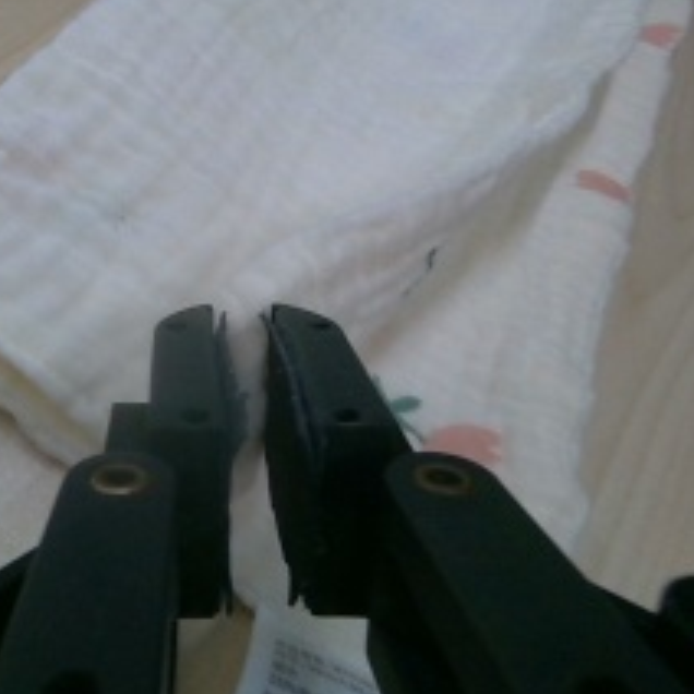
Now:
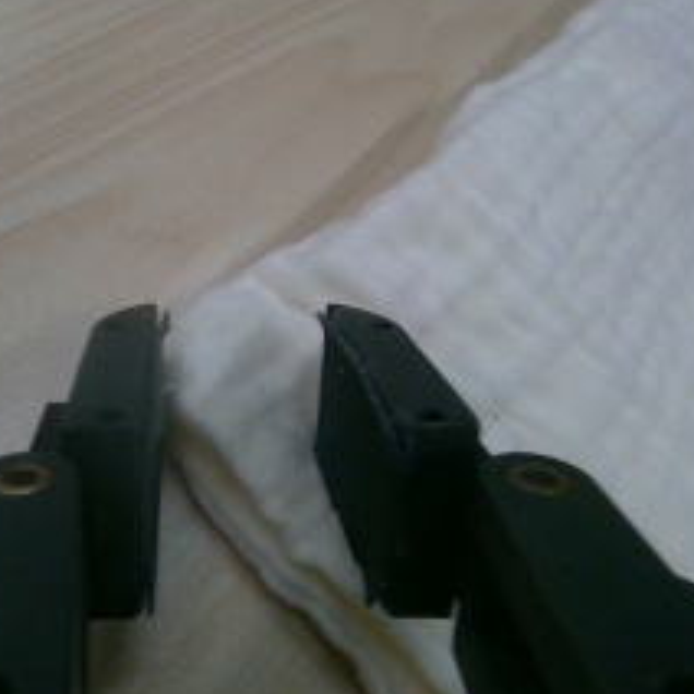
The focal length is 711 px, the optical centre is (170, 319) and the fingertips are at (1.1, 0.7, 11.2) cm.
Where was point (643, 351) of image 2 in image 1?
[241, 166]
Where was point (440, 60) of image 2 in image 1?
out of view
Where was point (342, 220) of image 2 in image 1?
out of view
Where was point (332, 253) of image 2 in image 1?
out of view
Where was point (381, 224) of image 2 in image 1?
[7, 92]
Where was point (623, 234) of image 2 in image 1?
[219, 81]
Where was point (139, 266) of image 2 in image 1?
out of view
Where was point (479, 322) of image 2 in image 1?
[100, 149]
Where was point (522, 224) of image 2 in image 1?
[127, 78]
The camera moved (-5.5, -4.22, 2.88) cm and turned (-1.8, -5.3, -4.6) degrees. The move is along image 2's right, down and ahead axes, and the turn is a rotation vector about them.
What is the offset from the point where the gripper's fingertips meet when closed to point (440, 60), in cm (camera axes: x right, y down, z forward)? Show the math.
In image 1: out of view, so can't triangulate
Depth ≈ 17.1 cm
Right of the camera = (x - centre x) × depth / focal length = (440 - 170) × 17.1 / 711 = 6.5 cm
Down from the camera = (y - centre y) × depth / focal length = (60 - 319) × 17.1 / 711 = -6.2 cm
Offset = (right, down, depth) - fingertips = (6.5, -6.2, 17.1) - (1.1, 0.7, 11.2) = (5.4, -6.9, 5.9) cm
Between the fingers? no
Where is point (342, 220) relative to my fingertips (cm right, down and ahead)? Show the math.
In image 1: out of view, so can't triangulate
Depth ≈ 13.1 cm
Right of the camera = (x - centre x) × depth / focal length = (342 - 170) × 13.1 / 711 = 3.2 cm
Down from the camera = (y - centre y) × depth / focal length = (220 - 319) × 13.1 / 711 = -1.8 cm
Offset = (right, down, depth) - fingertips = (3.2, -1.8, 13.1) - (1.1, 0.7, 11.2) = (2.1, -2.5, 1.9) cm
Between the fingers? no
